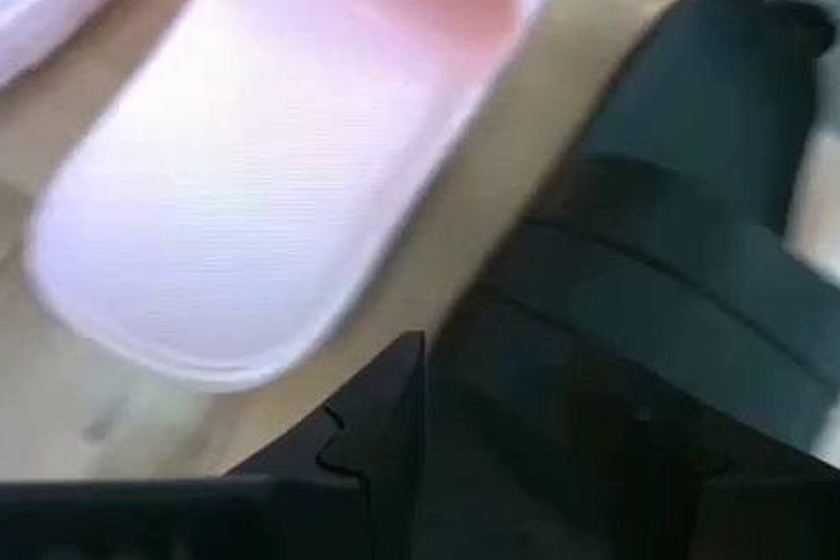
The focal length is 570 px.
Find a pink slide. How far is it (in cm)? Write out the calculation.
Location: (235, 191)
Endpoints: (167, 40), (415, 200)
Apparent size = √((415 - 167)² + (200 - 40)²) = 295 px
Real size ≈ 8.1 cm
Depth = focal length · real size / apparent size = 570 · 8.1 / 295 = 15.7 cm
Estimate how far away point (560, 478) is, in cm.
14.5
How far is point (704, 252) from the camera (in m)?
0.147
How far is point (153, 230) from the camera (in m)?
0.137
